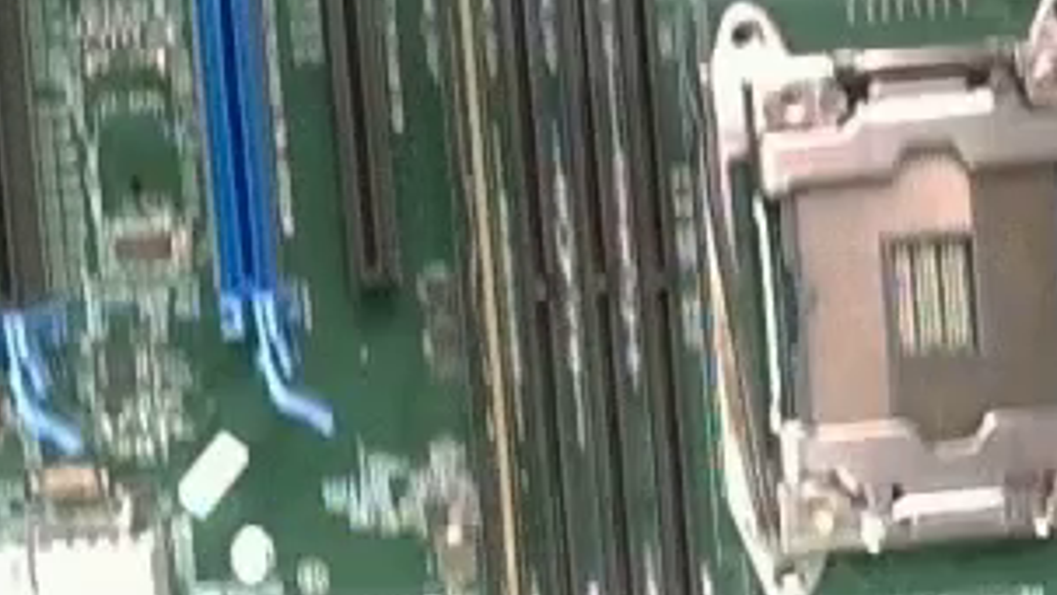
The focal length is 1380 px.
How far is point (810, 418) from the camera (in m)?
0.24
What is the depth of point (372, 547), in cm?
24.1
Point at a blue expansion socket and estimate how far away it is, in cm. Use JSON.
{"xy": [236, 110], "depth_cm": 23.4}
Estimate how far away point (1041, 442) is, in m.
0.24
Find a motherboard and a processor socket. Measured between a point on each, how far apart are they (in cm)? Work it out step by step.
Motherboard: pixel (498, 103), depth ~ 23.8 cm
Processor socket: pixel (929, 271), depth ~ 23.8 cm
Gap in the image plane ~ 8.0 cm
Depth gap = 23.8 - 23.8 = 0.0 cm
Total distance = sqrt(gap in the image plane**2 + depth gap**2) = sqrt(8.0**2 + 0.0**2) = 8.0 cm
